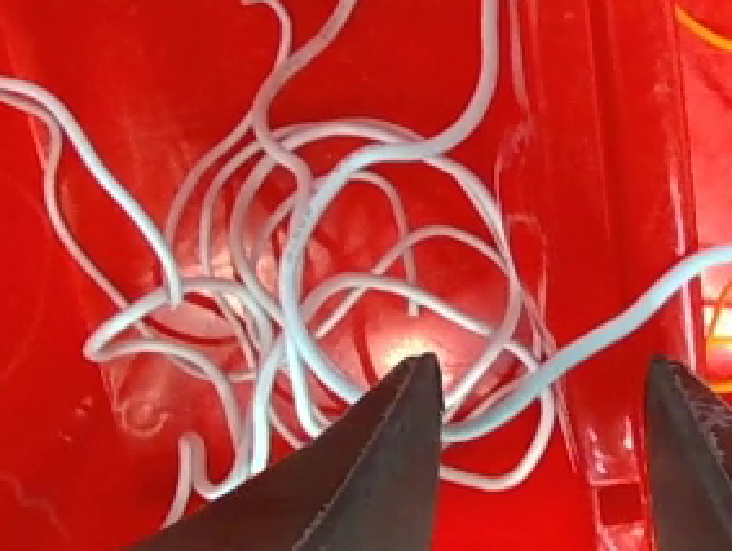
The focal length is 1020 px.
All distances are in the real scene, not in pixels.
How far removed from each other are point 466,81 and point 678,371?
96 millimetres

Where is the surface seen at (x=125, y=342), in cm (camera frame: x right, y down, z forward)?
(-5.0, 1.4, 22.8)

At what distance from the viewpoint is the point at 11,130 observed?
0.208 metres

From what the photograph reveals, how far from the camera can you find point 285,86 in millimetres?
211

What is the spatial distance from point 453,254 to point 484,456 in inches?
1.80

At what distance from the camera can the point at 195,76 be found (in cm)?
21.2

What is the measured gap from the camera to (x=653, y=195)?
136 millimetres

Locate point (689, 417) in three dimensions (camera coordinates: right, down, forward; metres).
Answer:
(0.036, 0.016, 0.110)

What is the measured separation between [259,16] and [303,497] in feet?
0.442

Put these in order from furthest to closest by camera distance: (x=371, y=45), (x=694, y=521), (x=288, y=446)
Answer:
1. (x=288, y=446)
2. (x=371, y=45)
3. (x=694, y=521)

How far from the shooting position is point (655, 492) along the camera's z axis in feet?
0.428

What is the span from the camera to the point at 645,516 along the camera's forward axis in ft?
0.500

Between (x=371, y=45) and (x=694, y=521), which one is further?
(x=371, y=45)

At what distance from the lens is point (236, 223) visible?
217 mm

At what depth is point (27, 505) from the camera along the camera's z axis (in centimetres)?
19.6

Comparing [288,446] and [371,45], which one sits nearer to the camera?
[371,45]

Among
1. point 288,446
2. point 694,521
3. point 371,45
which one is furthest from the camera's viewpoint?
point 288,446

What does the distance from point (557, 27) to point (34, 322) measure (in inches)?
4.88

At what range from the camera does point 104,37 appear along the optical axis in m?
0.211

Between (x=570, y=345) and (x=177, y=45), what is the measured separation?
0.108m

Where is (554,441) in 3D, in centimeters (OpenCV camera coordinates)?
(4.2, 3.6, 22.0)
